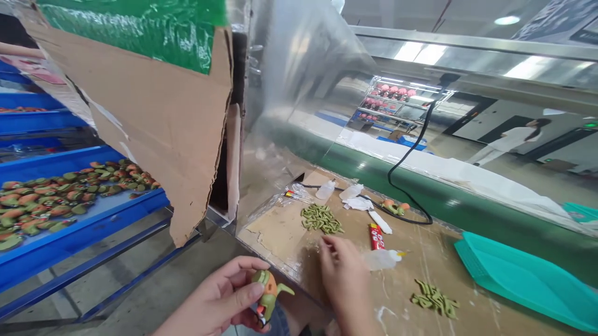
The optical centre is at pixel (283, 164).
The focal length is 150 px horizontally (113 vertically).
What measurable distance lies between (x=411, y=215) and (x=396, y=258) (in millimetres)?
309

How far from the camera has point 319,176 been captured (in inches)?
21.75

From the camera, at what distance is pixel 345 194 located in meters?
0.453

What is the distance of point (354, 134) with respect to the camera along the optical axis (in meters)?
1.046

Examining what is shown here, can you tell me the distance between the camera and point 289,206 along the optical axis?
39.3 cm

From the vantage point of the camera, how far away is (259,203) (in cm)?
27.9

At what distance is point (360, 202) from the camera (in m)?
0.446

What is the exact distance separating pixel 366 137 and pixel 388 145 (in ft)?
0.500

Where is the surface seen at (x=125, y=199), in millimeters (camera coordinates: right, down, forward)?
(-561, 167, 519)

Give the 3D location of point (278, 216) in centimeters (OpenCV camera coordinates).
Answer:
(-1.2, 17.1, 35.9)

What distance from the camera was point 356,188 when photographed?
16.99 inches

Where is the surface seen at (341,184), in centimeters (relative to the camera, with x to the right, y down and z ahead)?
(20.9, 9.8, 52.6)

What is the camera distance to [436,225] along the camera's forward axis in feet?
1.509

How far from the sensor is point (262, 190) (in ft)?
0.933
